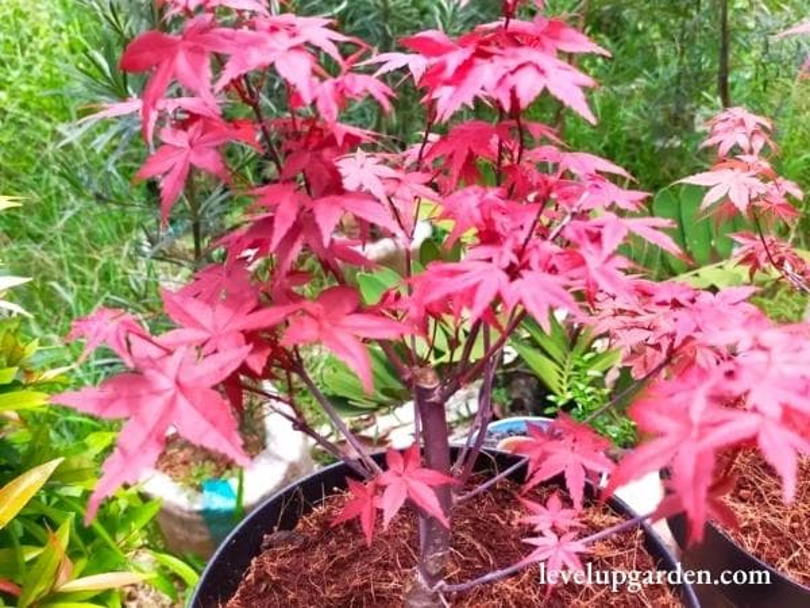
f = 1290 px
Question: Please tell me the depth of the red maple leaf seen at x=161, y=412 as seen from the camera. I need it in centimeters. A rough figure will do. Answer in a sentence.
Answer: The red maple leaf seen at x=161, y=412 sits about 49 cm away.

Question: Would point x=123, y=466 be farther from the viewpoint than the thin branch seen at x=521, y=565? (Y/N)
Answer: N

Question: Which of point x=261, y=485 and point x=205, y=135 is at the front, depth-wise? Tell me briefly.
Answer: Point x=205, y=135, I think.

